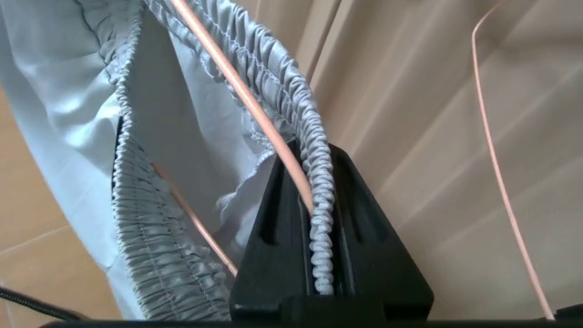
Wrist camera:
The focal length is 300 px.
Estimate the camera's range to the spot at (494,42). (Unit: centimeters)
42.0 cm, roughly.
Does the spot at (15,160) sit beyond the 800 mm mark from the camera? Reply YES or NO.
YES
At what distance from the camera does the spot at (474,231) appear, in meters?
Estimated at 0.584 m.
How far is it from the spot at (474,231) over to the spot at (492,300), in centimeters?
About 16.2 cm apart.
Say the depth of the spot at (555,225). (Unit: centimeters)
The spot at (555,225) sits about 47.5 cm away.
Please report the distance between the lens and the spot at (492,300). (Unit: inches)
Estimated at 24.0 in.
